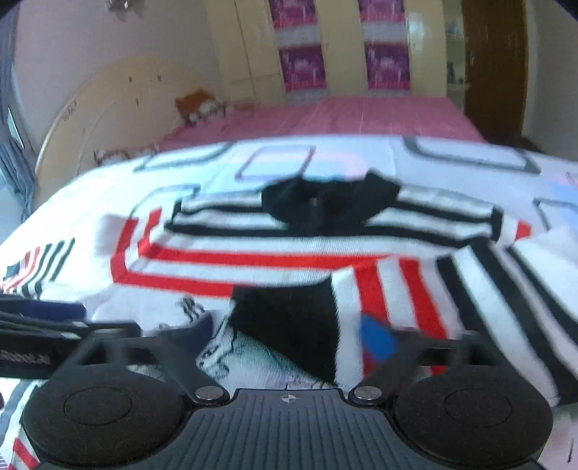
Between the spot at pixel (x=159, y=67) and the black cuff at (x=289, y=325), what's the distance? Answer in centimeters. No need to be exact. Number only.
187
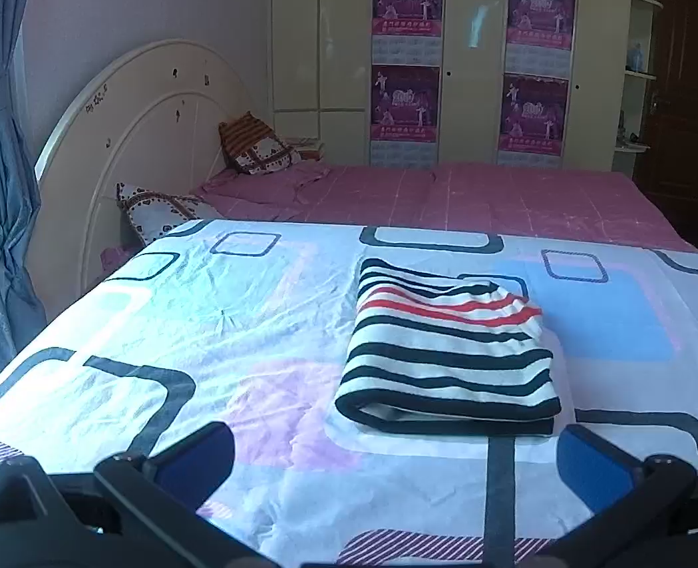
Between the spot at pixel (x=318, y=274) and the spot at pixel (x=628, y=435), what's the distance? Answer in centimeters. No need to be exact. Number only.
46
